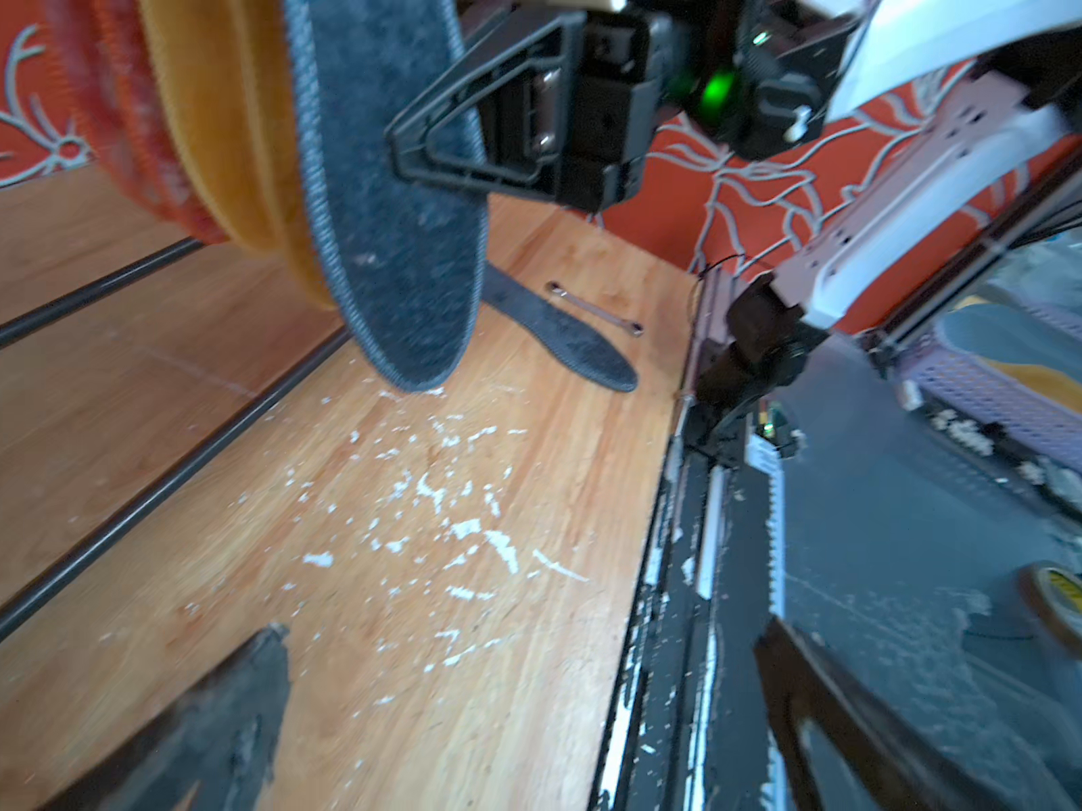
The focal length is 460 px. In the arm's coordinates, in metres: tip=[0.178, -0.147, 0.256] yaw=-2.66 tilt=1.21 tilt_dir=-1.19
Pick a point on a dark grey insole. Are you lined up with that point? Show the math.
Dark grey insole: at (391, 211)
Spot straight below the gripper: (403, 763)
Gap right in the picture ≈ -0.045 m
Gap up in the picture ≈ 0.121 m
Picture right, in the arm's axes = (cos(yaw), sin(yaw)) = (cos(-2.66), sin(-2.66)) = (-0.886, -0.463)
Picture up, in the arm's axes = (-sin(yaw), cos(yaw)) = (0.463, -0.886)
Move = gap right × picture right + gap up × picture up = -0.045 × (-0.886, -0.463) + 0.121 × (0.463, -0.886) = (0.096, -0.086) m
Goal = tip + move = (0.178, -0.147) + (0.096, -0.086) = (0.274, -0.233) m
Distance to move = √(0.096² + (-0.086)²) = 0.129 m
Lined up (within 0.02 m)? 0.129 ≥ 0.02, so no
